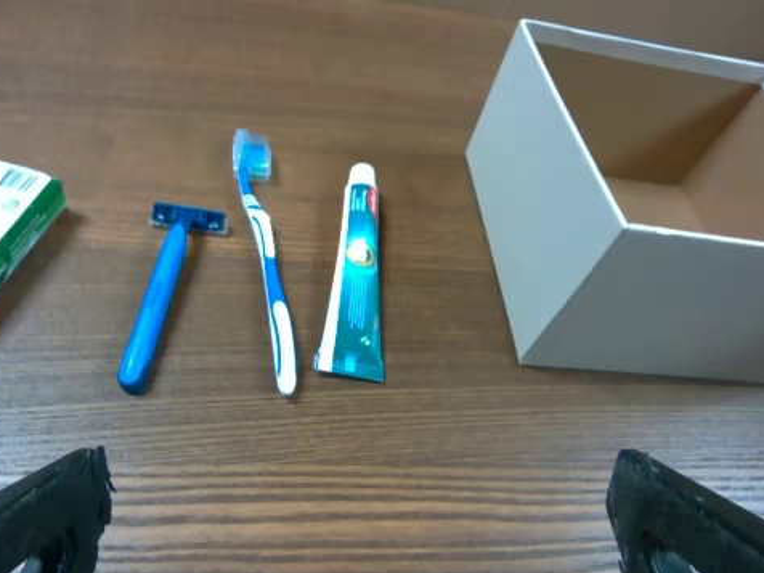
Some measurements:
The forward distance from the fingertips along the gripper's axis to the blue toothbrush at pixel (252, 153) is 268 millimetres.
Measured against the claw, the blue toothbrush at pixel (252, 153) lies left.
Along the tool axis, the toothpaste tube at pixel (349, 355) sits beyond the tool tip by 144 millimetres.
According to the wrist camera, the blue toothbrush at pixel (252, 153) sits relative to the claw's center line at 4 millimetres up.
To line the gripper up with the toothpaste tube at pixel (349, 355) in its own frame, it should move 6 millimetres to the left and 69 millimetres down.
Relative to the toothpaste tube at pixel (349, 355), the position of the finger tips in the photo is lower.
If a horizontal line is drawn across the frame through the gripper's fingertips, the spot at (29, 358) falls above it.
